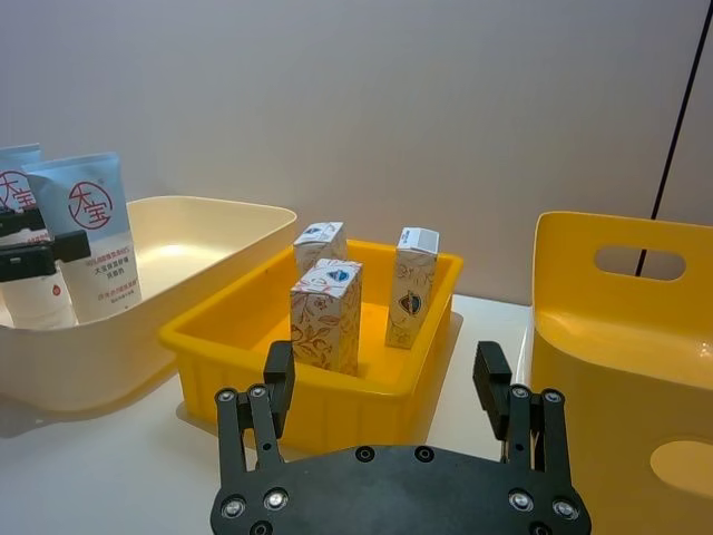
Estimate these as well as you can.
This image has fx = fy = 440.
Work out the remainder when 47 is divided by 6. The remainder is 5
Say the depth of the tray seen at 224,333. Seen from the camera, the tray seen at 224,333 lies at a depth of 14.2 inches.
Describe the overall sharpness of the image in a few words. Fairly clear, slightly soft and grainy
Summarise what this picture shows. An open black gripper faces a yellow bin holding three small patterned boxes, with a cream tub and white-and-blue tubes on the left and a larger yellow bin on the right.
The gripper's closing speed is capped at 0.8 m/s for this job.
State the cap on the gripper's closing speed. The gripper's closing speed is capped at 0.8 m/s.
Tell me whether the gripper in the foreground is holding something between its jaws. No, the foreground gripper's jaws are open and empty.
